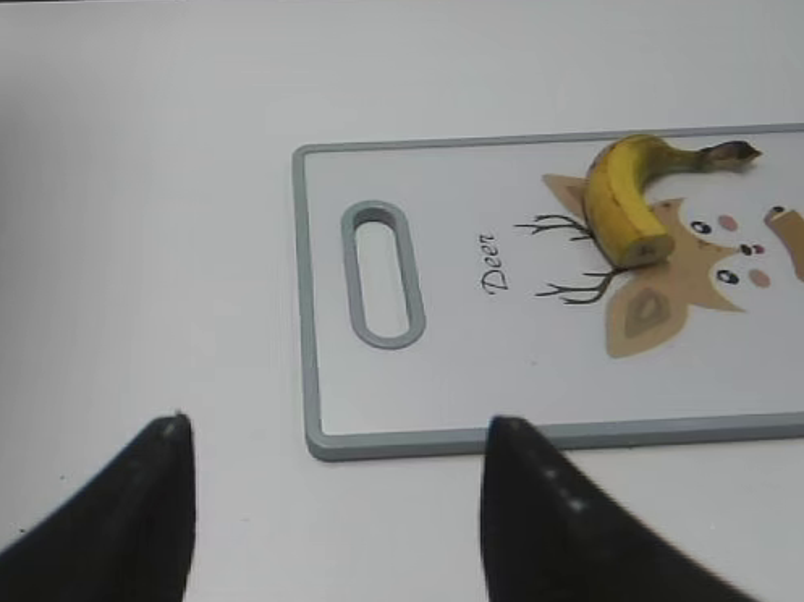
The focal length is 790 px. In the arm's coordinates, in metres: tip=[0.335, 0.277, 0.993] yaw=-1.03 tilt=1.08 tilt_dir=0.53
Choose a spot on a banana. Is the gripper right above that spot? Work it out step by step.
Banana: pixel (633, 240)
Going straight down, the gripper lands: below the picture
Offset right in the picture ~ 0.172 m
Offset up in the picture ~ 0.246 m
Picture right, in the arm's axes = (cos(yaw), sin(yaw)) = (cos(-1.03), sin(-1.03)) = (0.515, -0.857)
Picture up, in the arm's axes = (-sin(yaw), cos(yaw)) = (0.857, 0.515)
Move = offset right * picture right + offset up * picture up = 0.172 * (0.515, -0.857) + 0.246 * (0.857, 0.515) = (0.299, -0.021) m
Target = tip + move = (0.335, 0.277) + (0.299, -0.021) = (0.634, 0.256) m
Distance to move = sqrt(0.299**2 + (-0.021)**2) = 0.300 m
Lined up (within 0.02 m)? 0.300 >= 0.02, so no
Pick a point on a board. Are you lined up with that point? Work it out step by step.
Board: pixel (507, 317)
Going straight down, the gripper lands: below the picture
Offset right in the picture ~ 0.103 m
Offset up in the picture ~ 0.210 m
Picture right, in the arm's axes = (cos(yaw), sin(yaw)) = (cos(-1.03), sin(-1.03)) = (0.515, -0.857)
Picture up, in the arm's axes = (-sin(yaw), cos(yaw)) = (0.857, 0.515)
Move = offset right * picture right + offset up * picture up = 0.103 * (0.515, -0.857) + 0.210 * (0.857, 0.515) = (0.233, 0.020) m
Target = tip + move = (0.335, 0.277) + (0.233, 0.020) = (0.568, 0.297) m
Distance to move = sqrt(0.233**2 + 0.020**2) = 0.234 m
Lined up (within 0.02 m)? 0.234 >= 0.02, so no
